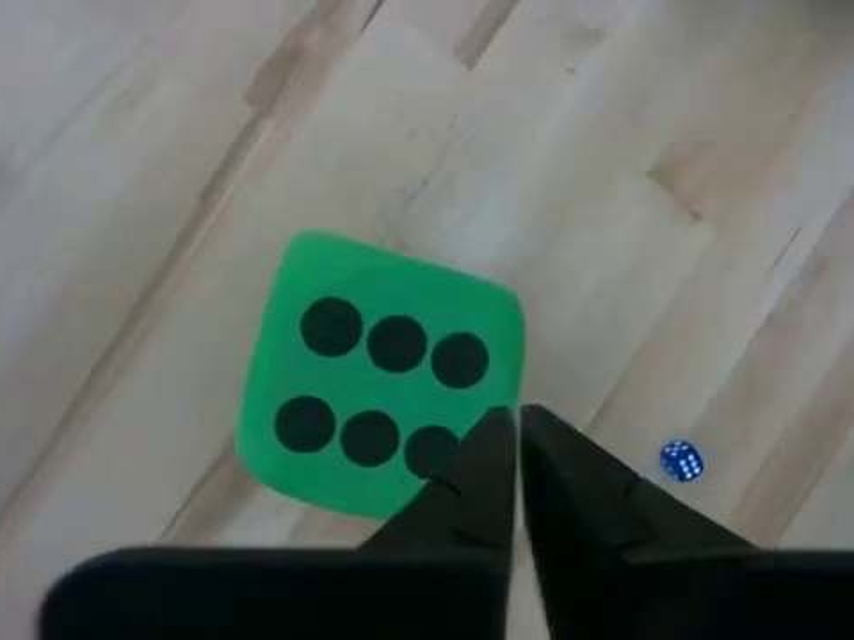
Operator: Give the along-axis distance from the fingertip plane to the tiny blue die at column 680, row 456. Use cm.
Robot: 13.1
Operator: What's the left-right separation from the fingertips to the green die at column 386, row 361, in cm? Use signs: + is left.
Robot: +3.2
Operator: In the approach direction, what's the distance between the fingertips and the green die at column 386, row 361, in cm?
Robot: 5.1
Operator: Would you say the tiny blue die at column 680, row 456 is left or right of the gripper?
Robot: right
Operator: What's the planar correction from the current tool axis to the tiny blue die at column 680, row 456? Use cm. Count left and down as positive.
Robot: -8.8, +9.1
